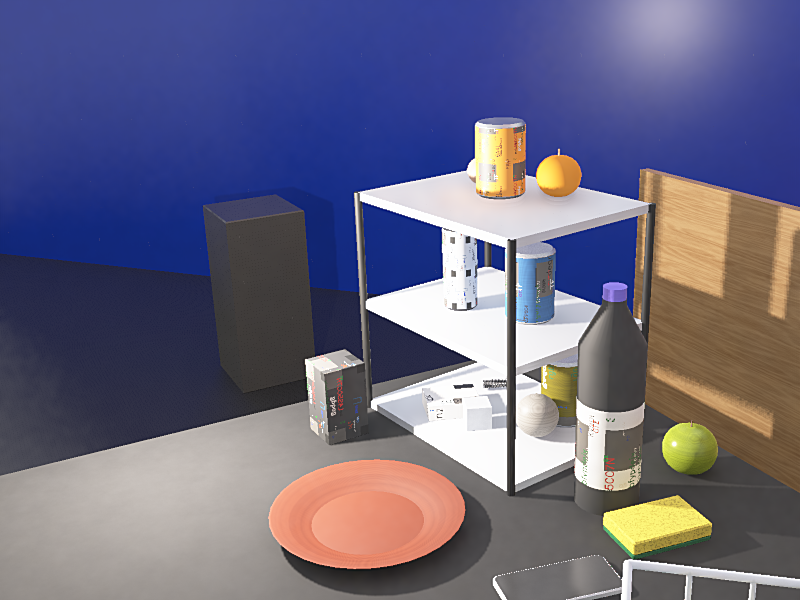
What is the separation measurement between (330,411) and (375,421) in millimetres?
114

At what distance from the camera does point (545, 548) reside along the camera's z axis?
1.196 meters

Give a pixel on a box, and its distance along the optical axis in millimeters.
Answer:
[337, 396], 1453 millimeters

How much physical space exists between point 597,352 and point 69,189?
13.192ft

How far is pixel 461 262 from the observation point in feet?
4.700

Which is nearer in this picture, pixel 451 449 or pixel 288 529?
pixel 288 529

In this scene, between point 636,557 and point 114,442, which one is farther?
point 114,442

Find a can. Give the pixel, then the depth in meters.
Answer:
[459, 270], 1.437 meters

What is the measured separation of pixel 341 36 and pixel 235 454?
8.932 feet

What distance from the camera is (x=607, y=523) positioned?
1215mm

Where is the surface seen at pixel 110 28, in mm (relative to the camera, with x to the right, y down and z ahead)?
(-1315, -1233, 4268)

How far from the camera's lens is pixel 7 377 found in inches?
136.71

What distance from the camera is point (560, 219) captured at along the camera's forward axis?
4.178 feet

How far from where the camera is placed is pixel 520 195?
1399 mm

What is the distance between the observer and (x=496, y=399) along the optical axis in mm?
1573

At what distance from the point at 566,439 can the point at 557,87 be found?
2.385 meters

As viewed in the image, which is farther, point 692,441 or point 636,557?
point 692,441

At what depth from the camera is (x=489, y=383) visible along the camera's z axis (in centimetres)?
159.6

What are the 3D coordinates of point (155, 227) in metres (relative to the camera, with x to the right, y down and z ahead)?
(-1.182, -0.351, 4.546)
